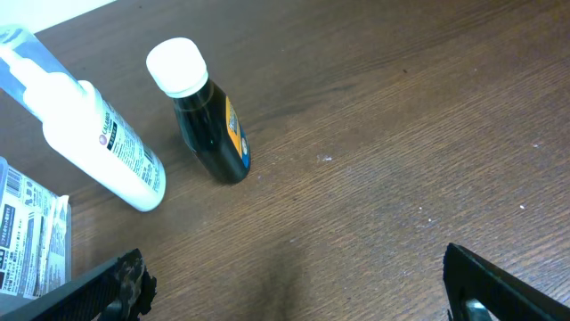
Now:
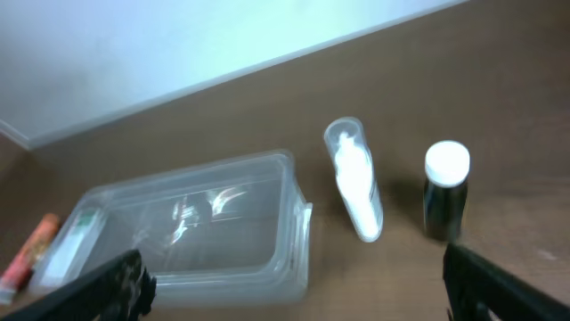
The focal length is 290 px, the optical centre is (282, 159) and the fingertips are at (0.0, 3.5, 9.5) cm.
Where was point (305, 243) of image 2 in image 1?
[56, 243]
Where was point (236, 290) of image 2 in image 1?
out of view
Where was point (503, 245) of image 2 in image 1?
[289, 162]
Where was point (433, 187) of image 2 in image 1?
[176, 104]
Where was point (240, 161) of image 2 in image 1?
out of view
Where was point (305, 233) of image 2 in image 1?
[55, 228]
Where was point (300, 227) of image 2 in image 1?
[40, 222]
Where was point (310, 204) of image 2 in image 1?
[65, 197]
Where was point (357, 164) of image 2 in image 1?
[63, 97]
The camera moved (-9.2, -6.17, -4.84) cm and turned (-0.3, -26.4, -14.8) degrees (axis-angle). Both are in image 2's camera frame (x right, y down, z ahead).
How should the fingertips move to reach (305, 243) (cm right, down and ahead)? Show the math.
Match in image 1: (56, 243)
Lens distortion: small
Without the rotation = (56, 243) rotated by (0.3, 26.4, 14.8) degrees = (212, 191)
Disparity in x = 212 - 305 = -93 px
Pixels from centre = 212 - 282 = -70 px
Depth = (focal length * move right - pixels from centre * move ahead) / disparity = (290 * (-9.2) - (-70) * (-4.84)) / (-93) = (-2668 - 338.8) / (-93) = -3006.8 / (-93) = 32.3 cm
Right of the camera = (x - centre x) * depth / focal length = (305 - 282) * 32.3 / 290 = 2.6 cm
Down from the camera = (y - centre y) * depth / focal length = (243 - 159) * 32.3 / 290 = 9.4 cm
Offset = (right, down, depth) - fingertips = (2.6, 9.4, 32.3) - (0.0, 3.5, 9.5) = (2.6, 5.9, 22.8) cm
Would closing now pinch that exact spot? no
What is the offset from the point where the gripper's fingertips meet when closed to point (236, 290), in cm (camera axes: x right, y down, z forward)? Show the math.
Match in image 1: out of view, so can't triangulate
Depth: about 26.5 cm
Right of the camera = (x - centre x) * depth / focal length = (236 - 282) * 26.5 / 290 = -4.2 cm
Down from the camera = (y - centre y) * depth / focal length = (290 - 159) * 26.5 / 290 = 12.0 cm
Offset = (right, down, depth) - fingertips = (-4.2, 12.0, 26.5) - (0.0, 3.5, 9.5) = (-4.2, 8.5, 17.0) cm
Would closing now pinch that exact spot? no
